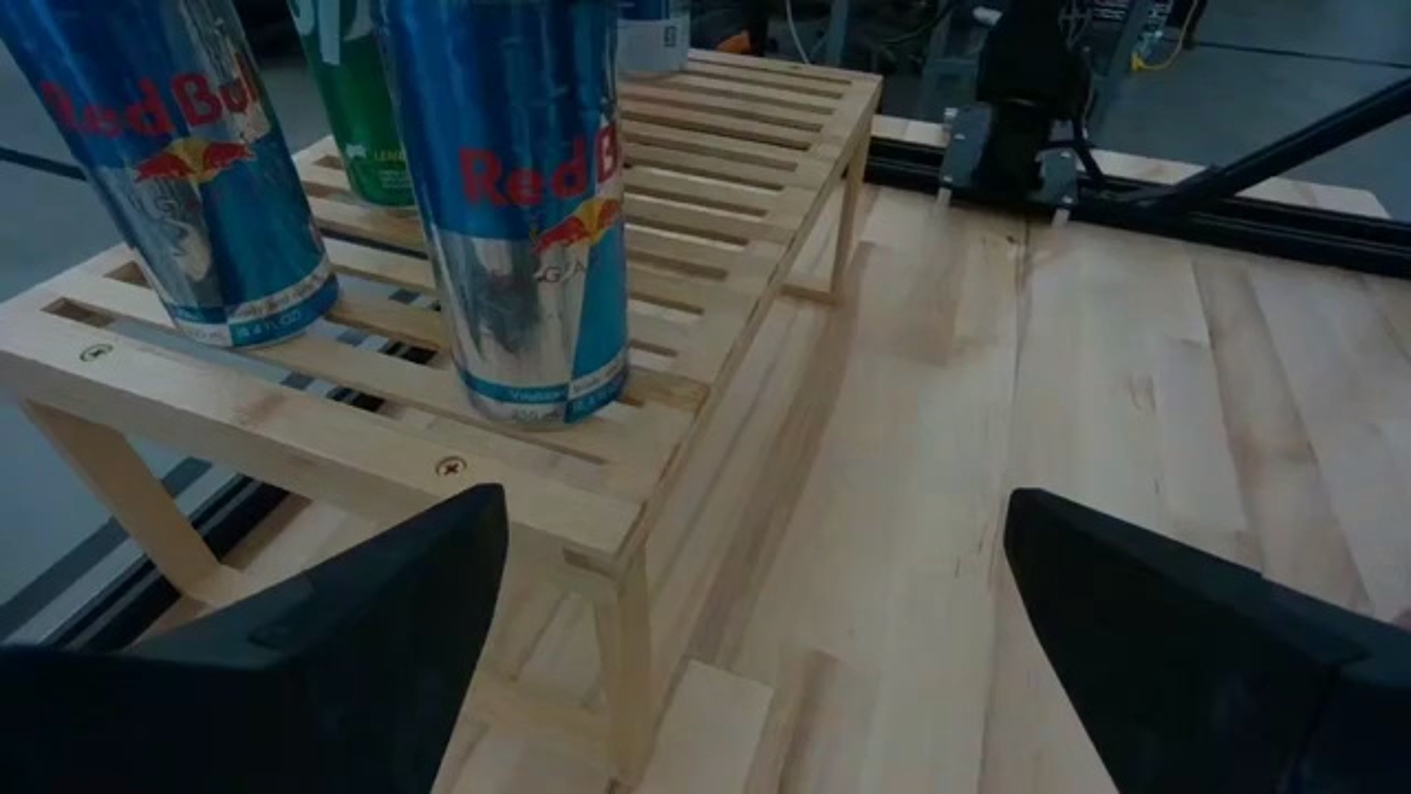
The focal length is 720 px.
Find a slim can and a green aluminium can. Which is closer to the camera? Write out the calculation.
Slim can: at (139, 67), depth ≈ 17.7 cm
Green aluminium can: at (340, 51), depth ≈ 25.1 cm
Depths: 17.7 < 25.1
Closer to the camera: slim can
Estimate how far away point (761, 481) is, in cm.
42.2
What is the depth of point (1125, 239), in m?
0.647
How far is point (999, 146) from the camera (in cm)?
66.0
